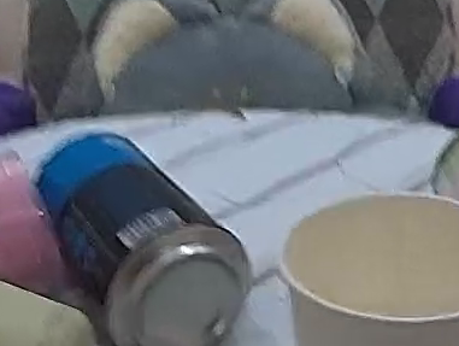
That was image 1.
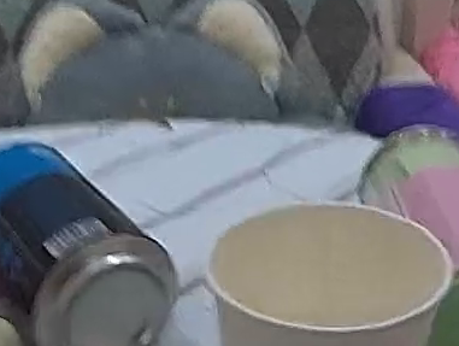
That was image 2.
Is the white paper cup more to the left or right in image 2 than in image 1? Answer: Left.
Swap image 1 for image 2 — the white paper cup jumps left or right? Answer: Left.
